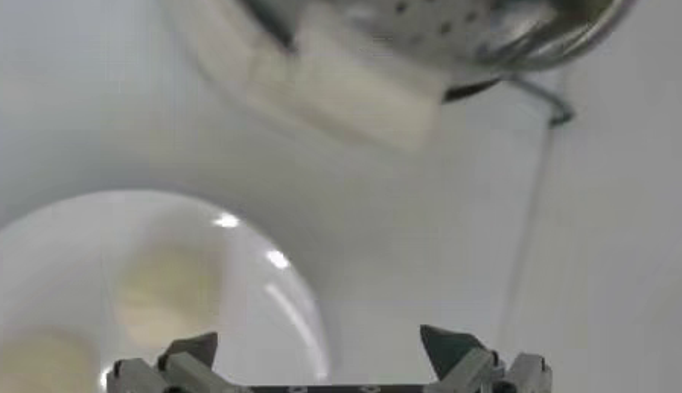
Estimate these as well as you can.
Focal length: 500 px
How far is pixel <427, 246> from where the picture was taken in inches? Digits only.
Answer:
20
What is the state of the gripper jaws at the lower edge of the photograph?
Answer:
Open, with nothing between them
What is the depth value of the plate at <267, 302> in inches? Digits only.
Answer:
16
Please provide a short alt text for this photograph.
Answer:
A blurred view past a gripper's jaws shows a white plate holding pale yellow, rounded items, with a perforated metal vessel nearby.
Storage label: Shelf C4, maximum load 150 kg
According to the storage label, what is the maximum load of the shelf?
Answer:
The maximum load of the shelf is 150 kg.
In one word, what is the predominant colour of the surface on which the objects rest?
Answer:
White
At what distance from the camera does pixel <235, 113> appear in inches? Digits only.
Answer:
17
